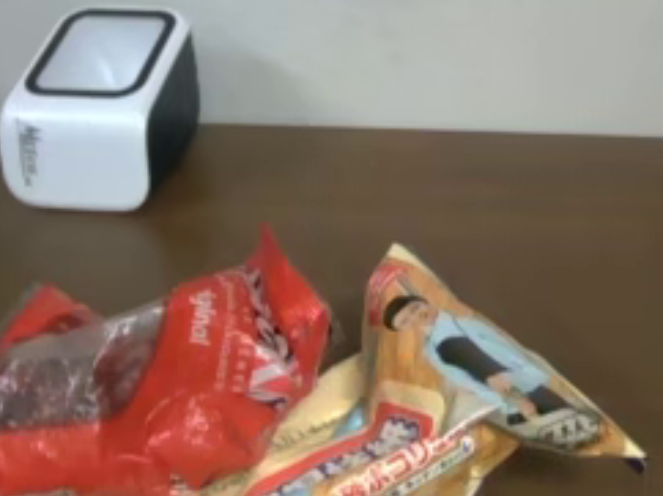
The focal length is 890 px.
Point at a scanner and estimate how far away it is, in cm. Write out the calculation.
Pixel: (99, 108)
Opposite edges: (4, 109), (198, 109)
Size in the image = 198 - 4 = 194 px
Physical size: about 11.6 cm
Distance from the camera = focal length * physical size / size in the image = 890 * 11.6 / 194 = 53.2 cm
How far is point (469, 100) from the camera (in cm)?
61.5
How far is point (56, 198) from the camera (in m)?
0.519
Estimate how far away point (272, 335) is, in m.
0.316
